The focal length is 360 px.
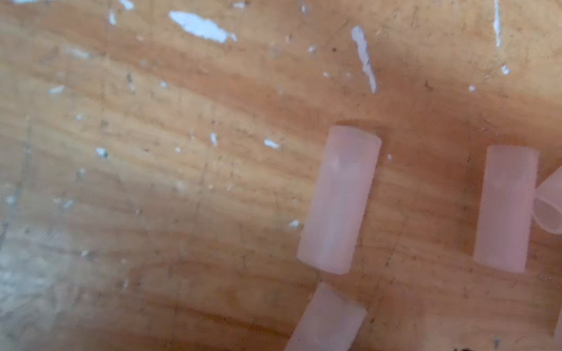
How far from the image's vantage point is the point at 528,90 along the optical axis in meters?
0.112

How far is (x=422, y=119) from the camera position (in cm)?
10.9

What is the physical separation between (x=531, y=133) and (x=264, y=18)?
9.7 centimetres

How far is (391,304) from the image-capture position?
10.9 centimetres

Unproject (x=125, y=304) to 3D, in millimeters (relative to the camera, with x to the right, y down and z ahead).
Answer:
(-38, 31, 102)

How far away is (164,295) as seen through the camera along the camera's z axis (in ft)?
0.336

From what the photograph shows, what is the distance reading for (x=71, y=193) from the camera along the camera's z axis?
0.100 meters

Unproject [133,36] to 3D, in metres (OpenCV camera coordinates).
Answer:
(-0.037, -0.034, 0.100)

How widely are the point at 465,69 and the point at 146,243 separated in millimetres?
107

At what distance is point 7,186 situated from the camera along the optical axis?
3.89 inches

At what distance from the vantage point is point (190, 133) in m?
0.102

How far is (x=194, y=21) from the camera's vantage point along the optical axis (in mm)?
102

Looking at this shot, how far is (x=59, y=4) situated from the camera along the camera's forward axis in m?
0.099

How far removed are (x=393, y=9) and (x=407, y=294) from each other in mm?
84

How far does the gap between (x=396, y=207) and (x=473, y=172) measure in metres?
0.030

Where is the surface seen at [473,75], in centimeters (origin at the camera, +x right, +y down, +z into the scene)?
(6.4, -3.2, 11.0)

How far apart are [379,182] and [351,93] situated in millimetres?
27

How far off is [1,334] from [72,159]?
41 mm
